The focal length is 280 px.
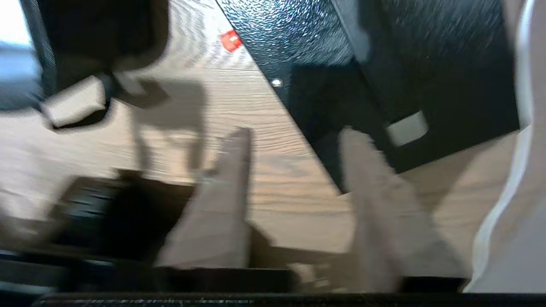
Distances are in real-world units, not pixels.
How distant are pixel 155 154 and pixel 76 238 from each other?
0.544 feet

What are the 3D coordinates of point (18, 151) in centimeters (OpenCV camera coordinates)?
(-46.8, -1.0, 49.8)

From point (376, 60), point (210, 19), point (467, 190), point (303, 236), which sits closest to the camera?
point (376, 60)

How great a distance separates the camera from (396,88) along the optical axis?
0.211 m

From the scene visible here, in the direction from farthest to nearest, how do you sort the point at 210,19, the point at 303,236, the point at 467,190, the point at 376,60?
the point at 303,236 > the point at 467,190 > the point at 210,19 > the point at 376,60

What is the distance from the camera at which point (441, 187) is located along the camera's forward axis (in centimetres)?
42.9

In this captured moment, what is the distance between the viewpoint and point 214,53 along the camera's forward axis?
1.196 feet

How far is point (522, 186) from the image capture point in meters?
0.408

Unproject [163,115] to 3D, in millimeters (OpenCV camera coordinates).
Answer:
(-173, -63, 424)

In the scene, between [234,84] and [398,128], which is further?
[234,84]

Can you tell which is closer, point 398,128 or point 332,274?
point 398,128

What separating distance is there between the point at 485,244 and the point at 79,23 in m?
0.653

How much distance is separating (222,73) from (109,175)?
0.308m

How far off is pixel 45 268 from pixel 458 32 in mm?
509

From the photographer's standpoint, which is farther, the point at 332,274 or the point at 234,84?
the point at 332,274

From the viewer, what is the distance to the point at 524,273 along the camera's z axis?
448 millimetres

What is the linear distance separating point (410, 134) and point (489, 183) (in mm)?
286

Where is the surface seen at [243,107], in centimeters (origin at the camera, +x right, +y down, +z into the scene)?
(-4.6, -7.1, 40.1)

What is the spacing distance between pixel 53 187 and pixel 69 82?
40.8cm

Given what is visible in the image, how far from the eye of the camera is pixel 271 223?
52.3cm

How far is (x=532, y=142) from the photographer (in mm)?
370

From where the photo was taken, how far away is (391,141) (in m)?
0.236

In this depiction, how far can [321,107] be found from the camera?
0.748 ft
